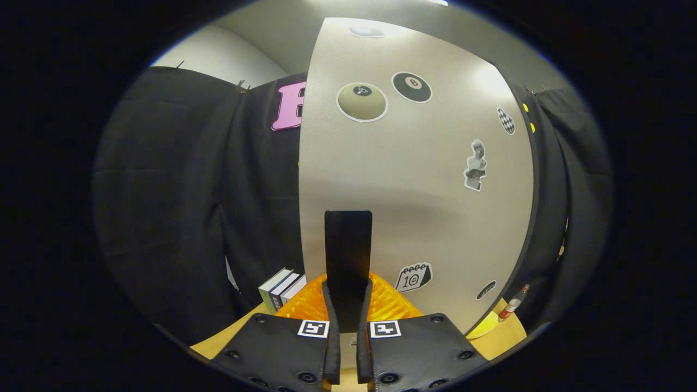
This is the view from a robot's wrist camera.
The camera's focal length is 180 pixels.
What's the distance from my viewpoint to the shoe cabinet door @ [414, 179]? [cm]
16.4 centimeters
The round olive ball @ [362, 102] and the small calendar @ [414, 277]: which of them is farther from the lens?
The small calendar
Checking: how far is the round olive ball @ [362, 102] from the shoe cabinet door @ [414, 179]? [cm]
10.1 centimeters
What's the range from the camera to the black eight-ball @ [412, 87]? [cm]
15.0 centimeters
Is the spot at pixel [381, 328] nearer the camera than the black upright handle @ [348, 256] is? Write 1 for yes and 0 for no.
1
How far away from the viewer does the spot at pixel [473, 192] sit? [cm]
17.4 centimeters
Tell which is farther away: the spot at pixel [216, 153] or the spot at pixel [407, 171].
The spot at pixel [216, 153]
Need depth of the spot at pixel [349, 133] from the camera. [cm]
15.1 centimeters
